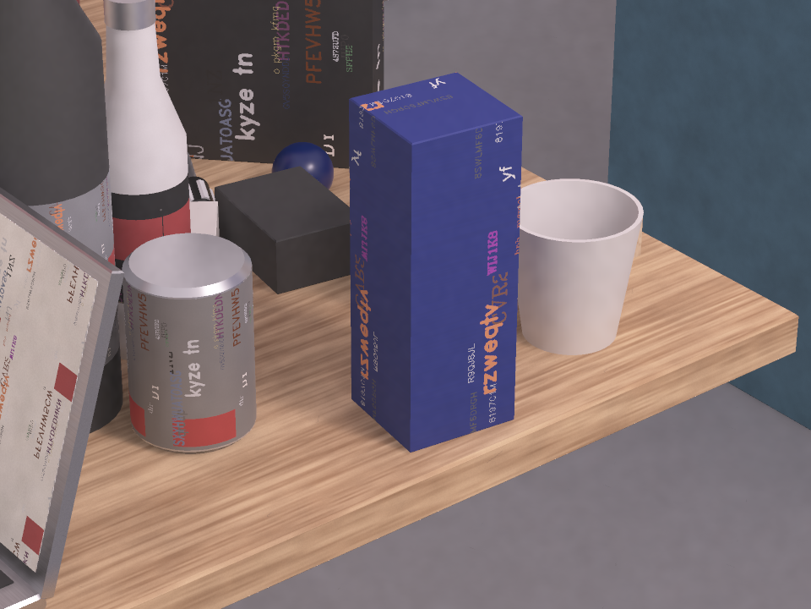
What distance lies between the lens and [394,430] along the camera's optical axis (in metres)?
1.49

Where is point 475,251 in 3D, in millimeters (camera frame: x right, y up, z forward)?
(39, 30, 1434)

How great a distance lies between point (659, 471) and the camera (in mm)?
2994

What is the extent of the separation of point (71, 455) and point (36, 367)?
5.3 cm

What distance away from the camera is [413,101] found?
1.43 meters

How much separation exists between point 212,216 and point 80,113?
10.78 inches

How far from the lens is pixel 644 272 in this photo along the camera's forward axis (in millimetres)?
1667

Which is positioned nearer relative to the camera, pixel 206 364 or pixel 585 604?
pixel 206 364

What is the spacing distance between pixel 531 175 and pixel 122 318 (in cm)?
36.8

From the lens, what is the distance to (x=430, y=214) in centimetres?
140.5

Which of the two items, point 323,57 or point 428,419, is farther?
point 323,57

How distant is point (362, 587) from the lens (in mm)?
2790

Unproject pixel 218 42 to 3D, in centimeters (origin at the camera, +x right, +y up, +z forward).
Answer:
(-13.0, 18.2, 176.4)

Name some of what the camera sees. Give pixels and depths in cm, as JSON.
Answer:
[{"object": "can", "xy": [190, 342], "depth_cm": 143.3}, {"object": "cup", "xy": [574, 272], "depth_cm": 153.5}]

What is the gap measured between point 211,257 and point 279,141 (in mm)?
355

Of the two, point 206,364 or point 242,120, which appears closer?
point 206,364

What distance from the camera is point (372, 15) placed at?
5.702 ft

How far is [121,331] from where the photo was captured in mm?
1558
